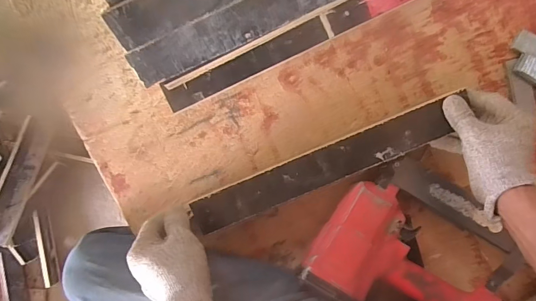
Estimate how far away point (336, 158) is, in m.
0.453
